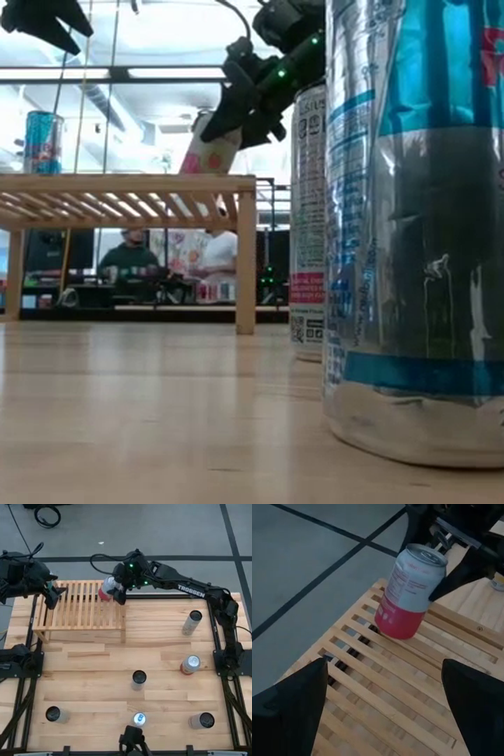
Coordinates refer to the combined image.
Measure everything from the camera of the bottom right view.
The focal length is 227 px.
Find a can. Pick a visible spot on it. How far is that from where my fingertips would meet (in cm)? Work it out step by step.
Where the fingertips would meet: at (390, 671), depth ~ 11.0 cm
Can: at (410, 592), depth ~ 27.7 cm
Forward = object depth - fingertip depth = 27.7 - 11.0 = 16.7 cm
Right of the fingertips ~ 4.0 cm
Down from the fingertips ~ -6.7 cm
Straight-line distance = sqrt(forward**2 + right**2 + down**2) = sqrt(16.7**2 + 4.0**2 + (-6.7)**2) = 18.4 cm
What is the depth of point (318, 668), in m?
0.091
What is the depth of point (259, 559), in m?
2.126
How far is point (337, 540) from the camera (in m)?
2.235
